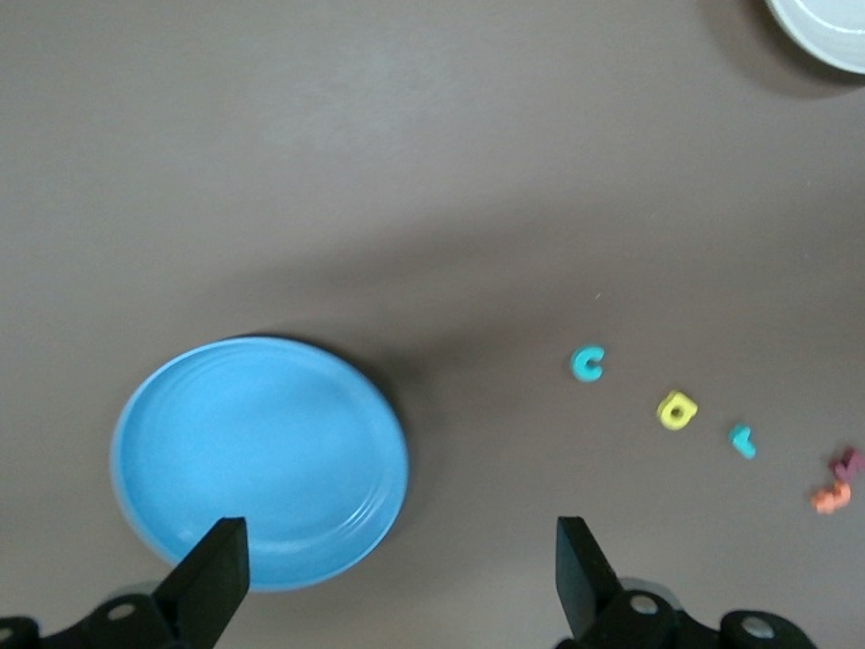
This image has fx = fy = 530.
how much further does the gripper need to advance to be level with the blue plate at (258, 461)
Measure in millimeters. The blue plate at (258, 461) lies ahead of the gripper tips, along the gripper axis, by 208 millimeters.
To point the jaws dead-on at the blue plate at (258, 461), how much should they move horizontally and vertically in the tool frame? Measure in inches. The sideways and vertical offset from the gripper's axis to the blue plate at (258, 461) is 4.7 inches to the left and 2.0 inches down.
